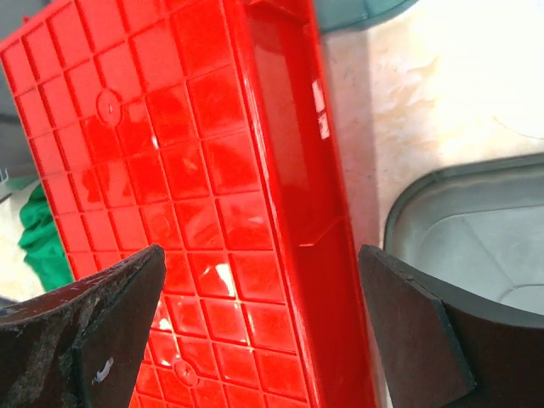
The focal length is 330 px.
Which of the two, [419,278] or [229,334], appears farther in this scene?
[229,334]

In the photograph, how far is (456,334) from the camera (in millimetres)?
74

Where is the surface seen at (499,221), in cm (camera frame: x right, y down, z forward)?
(13.7, 0.9, 19.8)

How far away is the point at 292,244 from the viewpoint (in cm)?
20.2

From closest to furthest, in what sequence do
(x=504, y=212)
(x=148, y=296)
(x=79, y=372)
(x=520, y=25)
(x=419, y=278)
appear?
(x=79, y=372), (x=419, y=278), (x=148, y=296), (x=504, y=212), (x=520, y=25)

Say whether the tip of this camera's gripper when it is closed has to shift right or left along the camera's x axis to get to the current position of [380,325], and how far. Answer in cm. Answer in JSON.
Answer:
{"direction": "right", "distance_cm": 4.4}

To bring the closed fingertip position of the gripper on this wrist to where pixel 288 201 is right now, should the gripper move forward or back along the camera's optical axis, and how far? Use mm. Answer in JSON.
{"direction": "forward", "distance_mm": 52}

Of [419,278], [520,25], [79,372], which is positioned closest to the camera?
[79,372]

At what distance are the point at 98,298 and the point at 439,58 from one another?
0.928 ft

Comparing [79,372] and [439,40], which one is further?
[439,40]

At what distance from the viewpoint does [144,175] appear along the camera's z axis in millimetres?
245

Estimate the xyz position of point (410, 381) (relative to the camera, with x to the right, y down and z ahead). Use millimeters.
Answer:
(41, 52, 98)

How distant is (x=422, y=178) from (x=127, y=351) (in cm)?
24.8

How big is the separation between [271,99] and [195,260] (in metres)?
0.126

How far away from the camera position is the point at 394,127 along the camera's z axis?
27.8 cm

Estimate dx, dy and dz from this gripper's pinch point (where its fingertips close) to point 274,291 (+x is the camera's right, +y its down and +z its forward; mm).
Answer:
(5, 35, 65)

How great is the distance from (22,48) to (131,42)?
129mm

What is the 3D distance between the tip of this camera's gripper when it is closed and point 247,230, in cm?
6.3

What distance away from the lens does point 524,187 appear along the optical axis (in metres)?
0.196

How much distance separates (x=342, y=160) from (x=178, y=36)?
170 mm

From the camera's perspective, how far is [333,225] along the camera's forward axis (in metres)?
0.248

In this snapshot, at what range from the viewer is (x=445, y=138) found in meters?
0.261

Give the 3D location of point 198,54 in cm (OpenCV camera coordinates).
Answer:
(-4.3, -8.9, 19.4)

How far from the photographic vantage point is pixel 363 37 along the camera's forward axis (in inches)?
11.18

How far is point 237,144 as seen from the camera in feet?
0.647

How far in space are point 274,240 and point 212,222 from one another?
0.049 m

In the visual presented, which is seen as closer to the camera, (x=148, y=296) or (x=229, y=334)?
(x=148, y=296)
